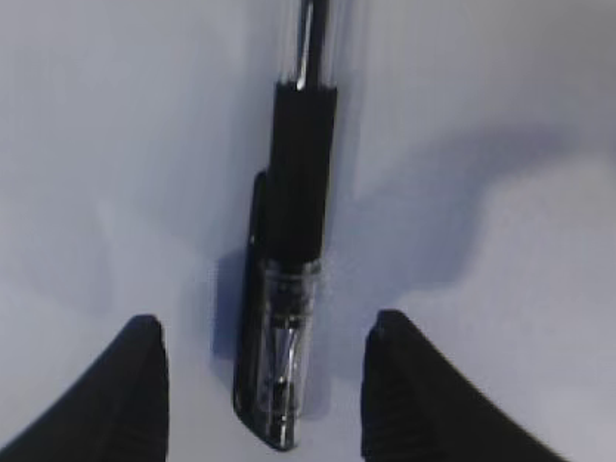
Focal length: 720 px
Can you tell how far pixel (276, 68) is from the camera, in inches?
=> 4.7in
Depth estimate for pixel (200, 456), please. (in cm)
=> 14.7cm
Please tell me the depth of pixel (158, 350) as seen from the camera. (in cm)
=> 10.7cm
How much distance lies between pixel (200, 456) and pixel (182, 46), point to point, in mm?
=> 81mm
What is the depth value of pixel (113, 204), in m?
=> 0.127m
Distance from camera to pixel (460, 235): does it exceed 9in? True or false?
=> False
